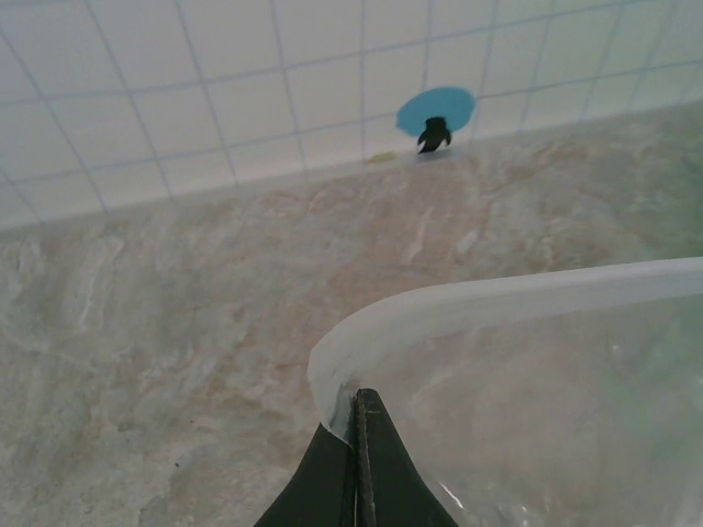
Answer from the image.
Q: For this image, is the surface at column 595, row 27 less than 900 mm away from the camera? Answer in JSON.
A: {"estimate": true}
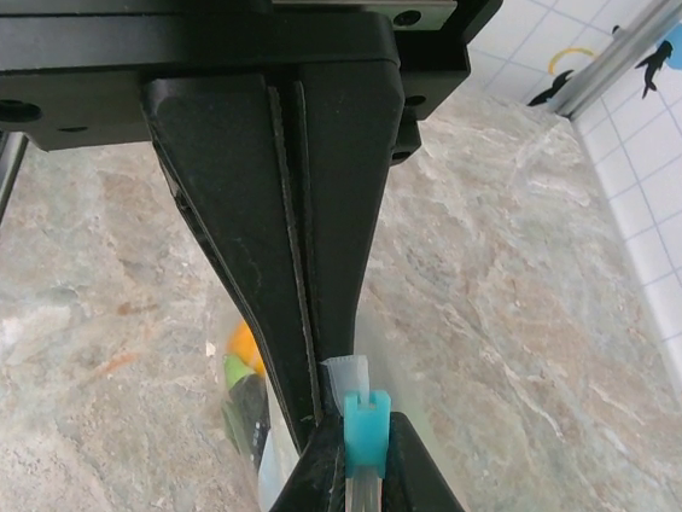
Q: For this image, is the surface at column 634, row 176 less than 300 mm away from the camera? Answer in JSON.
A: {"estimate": false}
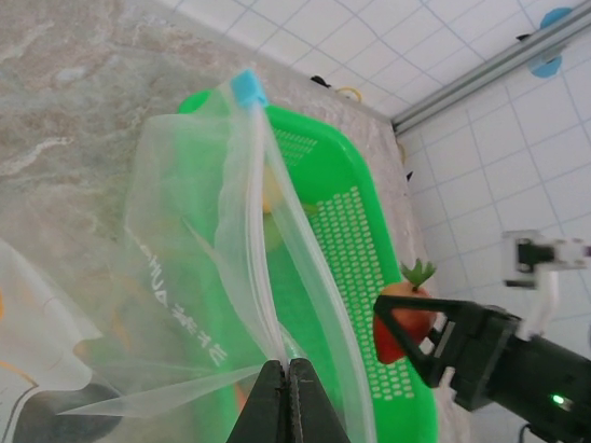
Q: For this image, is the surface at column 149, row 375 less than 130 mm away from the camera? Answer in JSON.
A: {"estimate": false}
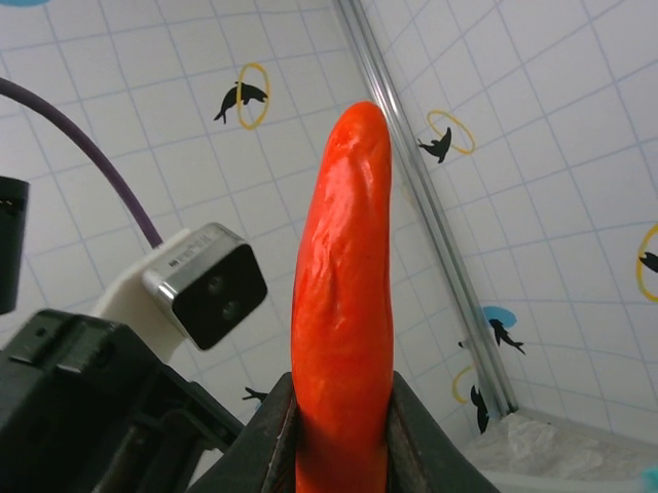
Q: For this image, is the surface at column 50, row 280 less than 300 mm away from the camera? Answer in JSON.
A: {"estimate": false}
